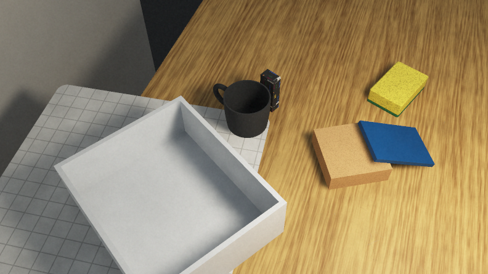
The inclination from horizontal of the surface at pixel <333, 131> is 0°.
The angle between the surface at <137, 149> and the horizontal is 90°.
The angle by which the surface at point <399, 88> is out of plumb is 90°.
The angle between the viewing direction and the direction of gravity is 39°.
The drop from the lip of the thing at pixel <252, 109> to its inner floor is 6.8 centimetres.
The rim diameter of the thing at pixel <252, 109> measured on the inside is 8.1 centimetres.
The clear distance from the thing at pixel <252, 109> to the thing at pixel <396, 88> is 20.3 centimetres.
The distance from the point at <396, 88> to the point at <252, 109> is 28.0 centimetres.
